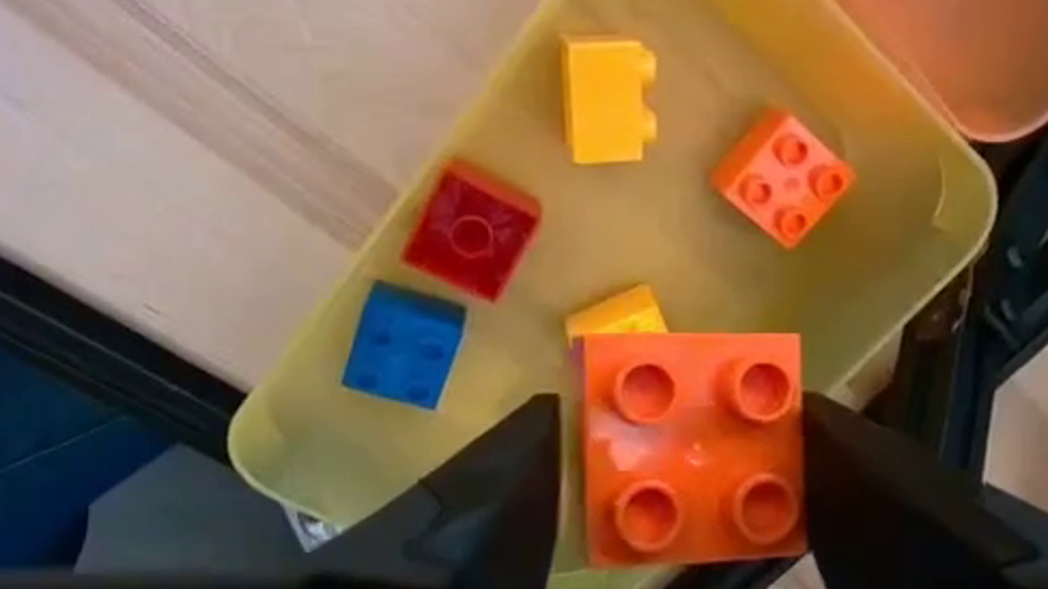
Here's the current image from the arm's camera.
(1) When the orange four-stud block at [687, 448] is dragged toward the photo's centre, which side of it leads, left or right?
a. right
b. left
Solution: b
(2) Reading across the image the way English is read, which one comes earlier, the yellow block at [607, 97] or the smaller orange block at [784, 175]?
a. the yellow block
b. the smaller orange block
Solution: a
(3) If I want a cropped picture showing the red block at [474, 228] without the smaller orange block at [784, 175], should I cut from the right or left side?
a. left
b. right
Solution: b
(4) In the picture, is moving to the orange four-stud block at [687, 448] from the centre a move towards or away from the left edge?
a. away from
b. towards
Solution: a
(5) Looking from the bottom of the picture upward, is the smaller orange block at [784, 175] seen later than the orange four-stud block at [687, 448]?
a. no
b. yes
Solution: b
